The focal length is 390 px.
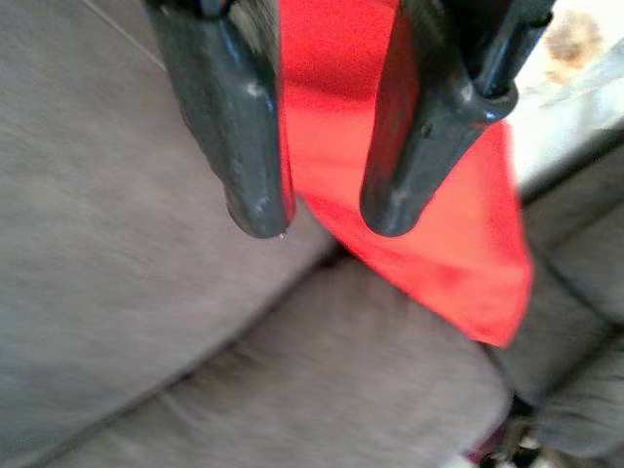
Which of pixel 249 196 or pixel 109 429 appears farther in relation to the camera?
pixel 109 429

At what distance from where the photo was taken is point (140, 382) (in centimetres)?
35.9

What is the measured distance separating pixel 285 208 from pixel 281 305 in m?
0.260

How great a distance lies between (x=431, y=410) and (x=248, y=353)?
0.533 ft

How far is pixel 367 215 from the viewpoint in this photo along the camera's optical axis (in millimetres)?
96

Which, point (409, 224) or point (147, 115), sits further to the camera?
point (147, 115)

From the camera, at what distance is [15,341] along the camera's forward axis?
0.256 metres

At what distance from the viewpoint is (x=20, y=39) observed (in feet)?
0.564

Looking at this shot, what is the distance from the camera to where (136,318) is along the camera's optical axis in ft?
0.936

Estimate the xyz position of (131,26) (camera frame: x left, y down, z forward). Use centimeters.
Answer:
(9.7, -10.8, 20.0)

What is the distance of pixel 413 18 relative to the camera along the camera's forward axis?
62 mm

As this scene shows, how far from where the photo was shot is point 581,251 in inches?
33.50

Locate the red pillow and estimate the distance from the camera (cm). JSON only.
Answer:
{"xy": [458, 243], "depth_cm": 22.6}

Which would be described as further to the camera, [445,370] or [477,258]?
[445,370]

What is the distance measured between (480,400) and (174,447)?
0.286 m

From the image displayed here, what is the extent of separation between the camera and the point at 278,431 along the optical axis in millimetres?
323

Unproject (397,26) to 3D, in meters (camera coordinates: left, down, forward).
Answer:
(-0.014, -0.036, 0.067)

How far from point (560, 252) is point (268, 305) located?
0.804 m
